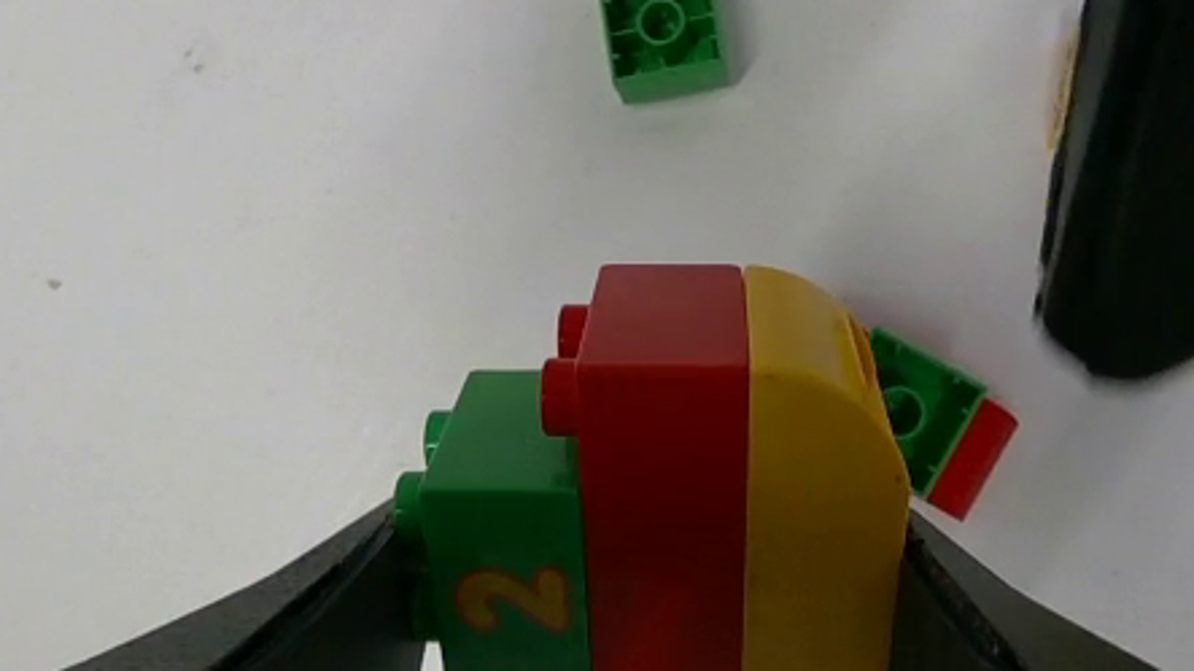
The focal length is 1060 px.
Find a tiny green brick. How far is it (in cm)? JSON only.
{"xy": [497, 499], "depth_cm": 12.2}
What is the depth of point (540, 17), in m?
0.314
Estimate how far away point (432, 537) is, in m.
0.125
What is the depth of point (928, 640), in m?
0.115
